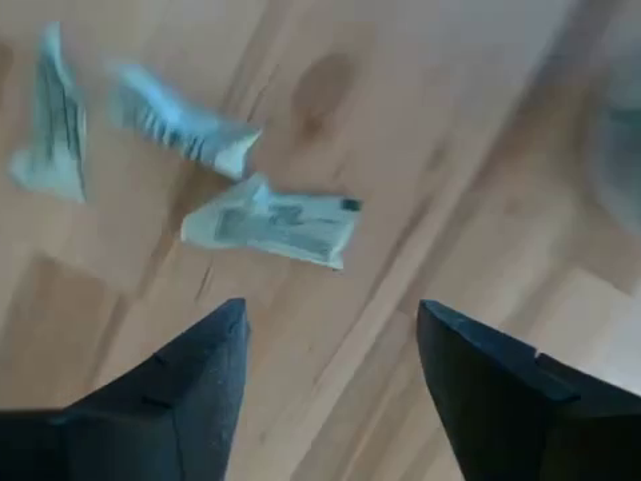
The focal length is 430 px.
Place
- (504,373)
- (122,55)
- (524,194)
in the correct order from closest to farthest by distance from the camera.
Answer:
(504,373), (122,55), (524,194)

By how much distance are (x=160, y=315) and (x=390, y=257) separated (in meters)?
0.09

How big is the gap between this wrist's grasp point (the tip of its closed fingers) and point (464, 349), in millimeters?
35

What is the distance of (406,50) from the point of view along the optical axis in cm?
15.8

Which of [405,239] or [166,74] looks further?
[405,239]

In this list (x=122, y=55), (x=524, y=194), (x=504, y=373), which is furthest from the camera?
(x=524, y=194)

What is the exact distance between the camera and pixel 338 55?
6.14 inches

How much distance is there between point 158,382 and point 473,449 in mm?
58

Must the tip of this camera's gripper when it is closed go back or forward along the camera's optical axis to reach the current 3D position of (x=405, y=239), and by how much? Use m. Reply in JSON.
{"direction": "forward", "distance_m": 0.063}

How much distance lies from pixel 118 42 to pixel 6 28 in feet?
0.12

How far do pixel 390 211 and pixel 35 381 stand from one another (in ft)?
0.52

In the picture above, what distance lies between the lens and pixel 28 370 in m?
0.17

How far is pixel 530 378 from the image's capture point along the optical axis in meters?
0.07

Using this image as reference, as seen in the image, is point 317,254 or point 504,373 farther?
point 317,254

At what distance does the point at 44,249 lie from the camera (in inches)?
6.24

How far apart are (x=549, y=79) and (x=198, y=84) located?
0.13m

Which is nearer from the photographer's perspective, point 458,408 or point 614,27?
point 458,408

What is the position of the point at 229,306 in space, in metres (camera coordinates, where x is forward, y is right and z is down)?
(0.102, -0.022, 0.016)

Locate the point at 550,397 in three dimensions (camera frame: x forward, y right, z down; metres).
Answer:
(0.062, 0.032, 0.022)

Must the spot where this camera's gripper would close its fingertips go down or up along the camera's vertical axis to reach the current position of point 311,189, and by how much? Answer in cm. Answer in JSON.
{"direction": "up", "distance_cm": 3.8}

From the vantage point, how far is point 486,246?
0.581ft

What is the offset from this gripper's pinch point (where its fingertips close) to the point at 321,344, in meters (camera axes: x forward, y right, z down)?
(0.068, -0.005, 0.023)

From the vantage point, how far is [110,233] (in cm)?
16.0

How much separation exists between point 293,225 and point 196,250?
38 millimetres

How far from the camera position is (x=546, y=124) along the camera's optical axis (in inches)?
6.70

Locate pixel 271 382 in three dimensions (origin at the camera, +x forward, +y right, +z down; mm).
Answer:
(178, -20, 59)

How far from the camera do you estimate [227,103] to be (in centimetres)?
15.5
